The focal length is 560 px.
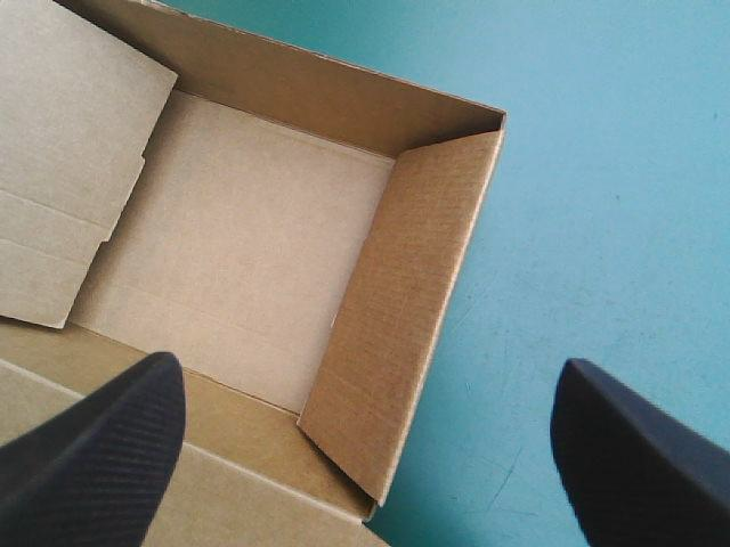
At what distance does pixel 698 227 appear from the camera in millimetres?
361

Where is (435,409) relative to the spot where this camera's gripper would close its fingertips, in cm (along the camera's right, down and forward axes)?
(4.3, 6.9, 22.8)

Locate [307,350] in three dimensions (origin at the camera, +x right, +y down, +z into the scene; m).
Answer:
(-0.036, 0.067, 0.364)

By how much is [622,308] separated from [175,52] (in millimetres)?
311

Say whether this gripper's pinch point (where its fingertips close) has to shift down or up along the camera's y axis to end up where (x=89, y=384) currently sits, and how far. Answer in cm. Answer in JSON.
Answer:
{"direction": "down", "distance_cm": 3.1}

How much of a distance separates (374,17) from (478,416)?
0.285 m

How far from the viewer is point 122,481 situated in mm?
94

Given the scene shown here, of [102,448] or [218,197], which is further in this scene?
[218,197]

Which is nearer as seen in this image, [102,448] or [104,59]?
[102,448]

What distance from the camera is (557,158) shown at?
37.8cm

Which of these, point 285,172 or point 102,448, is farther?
point 285,172

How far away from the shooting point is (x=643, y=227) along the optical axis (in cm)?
36.3

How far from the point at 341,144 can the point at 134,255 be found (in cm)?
15.9

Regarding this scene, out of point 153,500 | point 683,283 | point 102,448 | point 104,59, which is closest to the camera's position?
point 102,448

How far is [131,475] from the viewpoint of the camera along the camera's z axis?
0.320ft

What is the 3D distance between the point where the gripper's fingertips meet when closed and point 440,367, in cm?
24.2

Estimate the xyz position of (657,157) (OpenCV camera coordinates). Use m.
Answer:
(0.193, -0.059, 0.372)

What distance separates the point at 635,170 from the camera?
37.2 centimetres

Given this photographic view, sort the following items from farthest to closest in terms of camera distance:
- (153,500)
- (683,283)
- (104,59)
(683,283) > (104,59) > (153,500)

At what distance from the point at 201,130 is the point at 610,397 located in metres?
0.351

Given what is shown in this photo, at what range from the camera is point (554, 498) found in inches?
13.13

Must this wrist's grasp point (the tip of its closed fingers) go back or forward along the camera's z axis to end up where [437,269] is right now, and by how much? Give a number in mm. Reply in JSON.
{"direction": "forward", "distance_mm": 133}

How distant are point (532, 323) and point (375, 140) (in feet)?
0.499

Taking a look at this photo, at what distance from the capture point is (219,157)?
1.281ft

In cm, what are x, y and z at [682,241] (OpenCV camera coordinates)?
(20.2, -0.4, 35.9)

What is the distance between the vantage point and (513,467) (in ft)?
1.113
